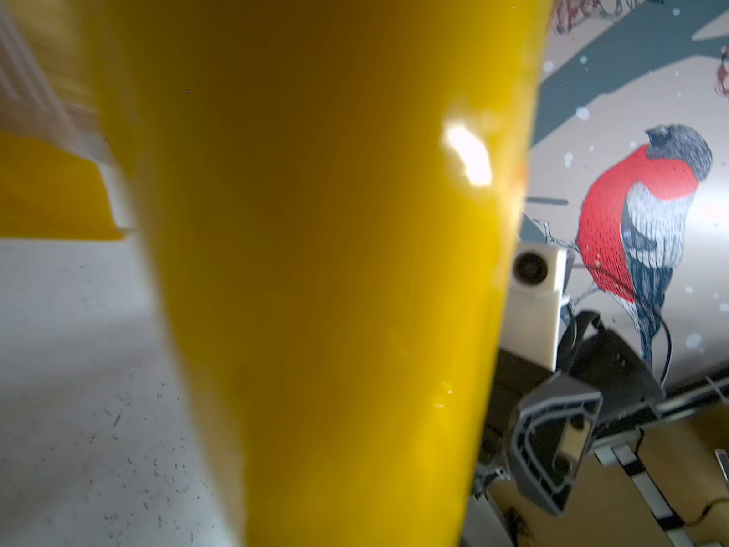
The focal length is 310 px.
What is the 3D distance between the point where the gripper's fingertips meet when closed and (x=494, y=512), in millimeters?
839

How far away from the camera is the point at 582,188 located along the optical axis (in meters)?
0.595

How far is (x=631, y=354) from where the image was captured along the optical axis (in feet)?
0.773

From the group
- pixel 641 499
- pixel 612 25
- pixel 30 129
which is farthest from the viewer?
pixel 641 499

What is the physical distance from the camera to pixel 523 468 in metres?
0.144

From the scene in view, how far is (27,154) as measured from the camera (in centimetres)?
6.9

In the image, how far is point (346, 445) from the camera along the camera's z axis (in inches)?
2.76

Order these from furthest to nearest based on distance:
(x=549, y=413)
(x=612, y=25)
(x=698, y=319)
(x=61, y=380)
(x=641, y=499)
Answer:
(x=641, y=499)
(x=698, y=319)
(x=612, y=25)
(x=61, y=380)
(x=549, y=413)

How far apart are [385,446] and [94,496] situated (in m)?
0.219

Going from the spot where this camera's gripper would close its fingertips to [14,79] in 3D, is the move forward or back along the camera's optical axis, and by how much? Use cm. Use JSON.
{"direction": "back", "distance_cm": 2.2}

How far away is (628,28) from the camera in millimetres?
535

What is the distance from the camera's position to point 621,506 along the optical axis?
66.9 centimetres

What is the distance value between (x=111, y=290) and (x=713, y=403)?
0.918 m

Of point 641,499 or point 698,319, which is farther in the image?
point 641,499

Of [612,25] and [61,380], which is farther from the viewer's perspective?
[612,25]

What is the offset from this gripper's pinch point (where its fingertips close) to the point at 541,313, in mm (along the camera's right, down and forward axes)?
(122, -24, 116)

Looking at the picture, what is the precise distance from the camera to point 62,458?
181 millimetres

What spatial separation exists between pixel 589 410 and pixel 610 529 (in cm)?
78.2

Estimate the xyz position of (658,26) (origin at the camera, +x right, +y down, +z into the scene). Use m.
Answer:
(0.490, -0.385, 0.524)

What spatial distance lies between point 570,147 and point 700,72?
0.656 ft

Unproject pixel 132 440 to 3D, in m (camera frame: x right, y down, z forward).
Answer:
(-0.165, 0.111, 0.214)

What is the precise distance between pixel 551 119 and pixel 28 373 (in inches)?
30.18

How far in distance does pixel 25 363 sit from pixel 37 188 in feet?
0.621

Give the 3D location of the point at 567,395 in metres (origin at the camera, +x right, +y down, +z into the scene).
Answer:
(0.103, 0.057, 0.161)

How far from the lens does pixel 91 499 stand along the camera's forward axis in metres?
0.183

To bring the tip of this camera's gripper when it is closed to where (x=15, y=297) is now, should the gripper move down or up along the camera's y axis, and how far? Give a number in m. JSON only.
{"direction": "up", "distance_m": 0.034}

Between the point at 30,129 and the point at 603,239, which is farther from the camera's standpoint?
the point at 603,239
